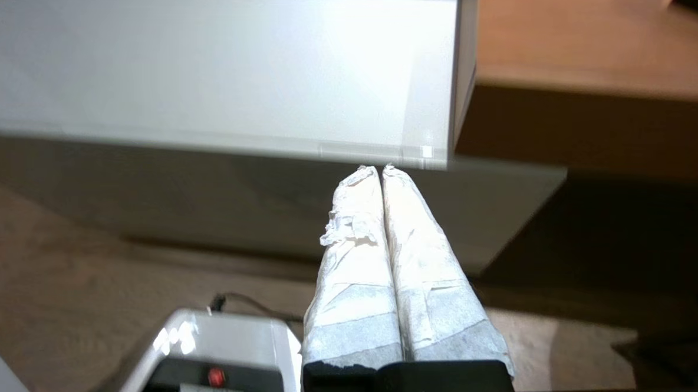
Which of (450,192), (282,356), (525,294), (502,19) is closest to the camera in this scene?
(502,19)

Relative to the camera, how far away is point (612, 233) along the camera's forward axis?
1.07m

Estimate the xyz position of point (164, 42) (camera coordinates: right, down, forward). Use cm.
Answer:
(-32.0, -26.8, 66.0)

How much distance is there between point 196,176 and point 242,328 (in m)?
0.33

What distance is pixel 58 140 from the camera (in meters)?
0.60

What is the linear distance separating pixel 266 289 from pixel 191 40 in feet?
2.21

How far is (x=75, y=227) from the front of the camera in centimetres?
120.3

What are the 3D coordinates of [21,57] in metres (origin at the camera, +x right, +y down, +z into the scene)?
(-0.585, -0.247, 0.677)

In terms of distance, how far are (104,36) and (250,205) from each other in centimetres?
40.1

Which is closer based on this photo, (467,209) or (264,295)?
(467,209)

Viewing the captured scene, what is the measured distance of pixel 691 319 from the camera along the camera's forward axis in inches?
37.37

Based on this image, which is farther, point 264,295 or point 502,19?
point 264,295

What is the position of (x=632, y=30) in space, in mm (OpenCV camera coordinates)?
(292, -170, 390)

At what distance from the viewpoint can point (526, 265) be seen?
104.3 centimetres

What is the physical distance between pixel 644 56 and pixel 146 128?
627 mm

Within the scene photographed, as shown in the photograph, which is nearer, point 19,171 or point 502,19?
point 502,19

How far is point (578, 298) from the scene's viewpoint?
99.3 cm

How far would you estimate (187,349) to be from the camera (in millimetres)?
763

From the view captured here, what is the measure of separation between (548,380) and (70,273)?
4.466 feet

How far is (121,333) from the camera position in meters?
1.04

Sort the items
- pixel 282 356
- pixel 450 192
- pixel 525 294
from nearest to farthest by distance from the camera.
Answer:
pixel 450 192 < pixel 282 356 < pixel 525 294

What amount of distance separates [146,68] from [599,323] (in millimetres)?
1165

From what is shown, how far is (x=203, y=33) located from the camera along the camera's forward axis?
661 millimetres
